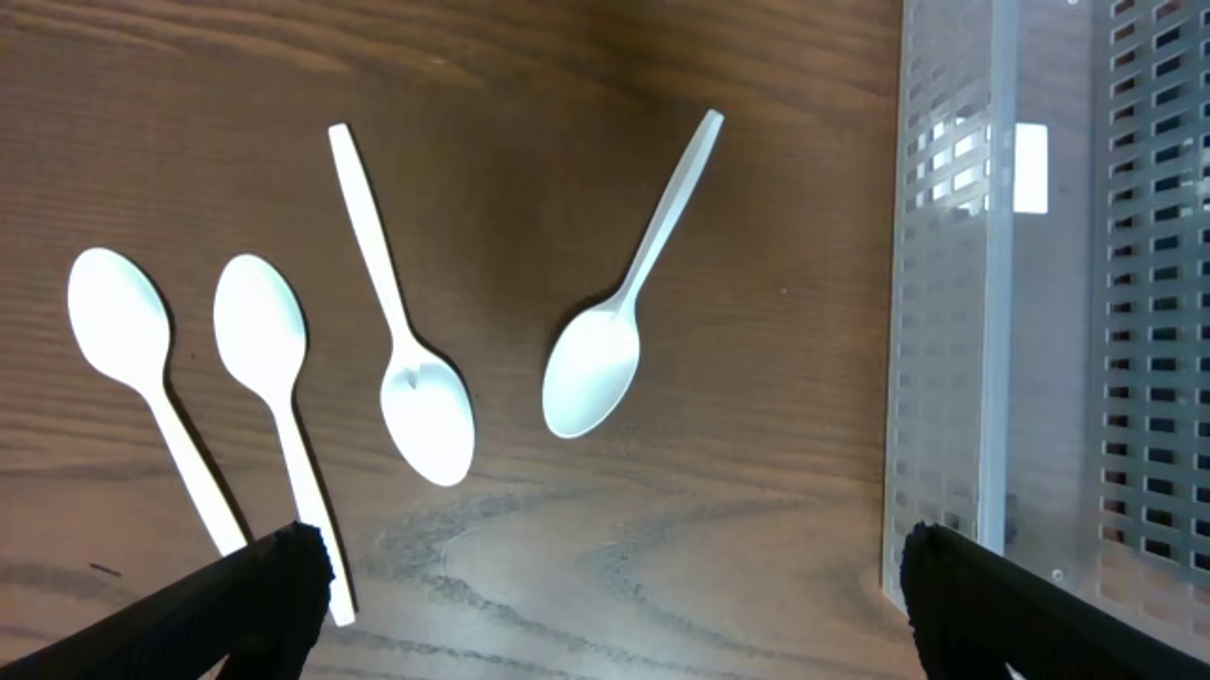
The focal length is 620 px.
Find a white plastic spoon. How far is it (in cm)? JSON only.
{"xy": [426, 405], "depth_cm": 27.6}
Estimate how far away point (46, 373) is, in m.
0.263
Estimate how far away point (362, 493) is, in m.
0.274
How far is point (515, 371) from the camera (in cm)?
28.2
